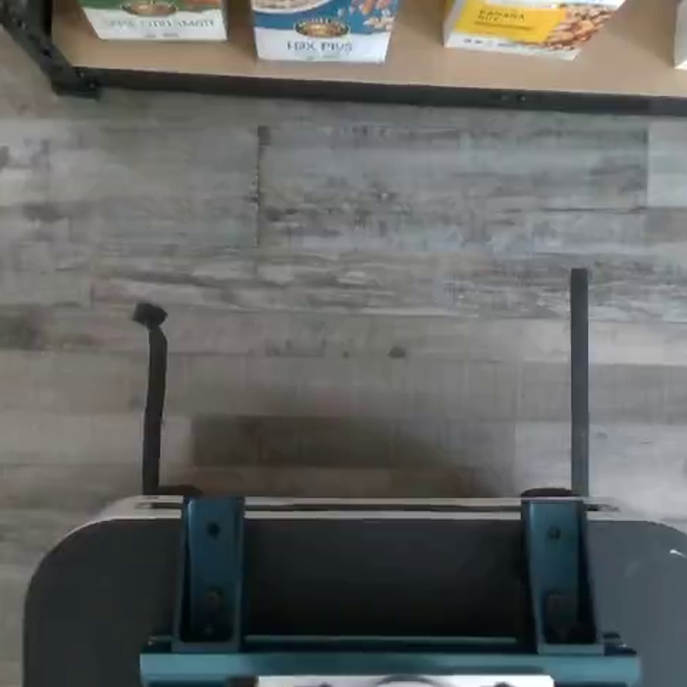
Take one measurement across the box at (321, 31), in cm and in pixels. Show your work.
Actual size: about 12.3 cm
Opposite edges: (255, 31), (391, 31)
Size in the image = 391 - 255 = 136 px
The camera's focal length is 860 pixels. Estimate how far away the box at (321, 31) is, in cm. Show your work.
Depth = focal length * actual size / size in the image = 860 * 12.3 / 136 = 77.8 cm
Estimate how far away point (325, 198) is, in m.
0.94
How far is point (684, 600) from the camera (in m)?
0.63
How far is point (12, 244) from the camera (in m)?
0.94
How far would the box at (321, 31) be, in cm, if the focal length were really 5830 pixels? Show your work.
Depth = focal length * actual size / size in the image = 5830 * 12.3 / 136 = 527.3 cm
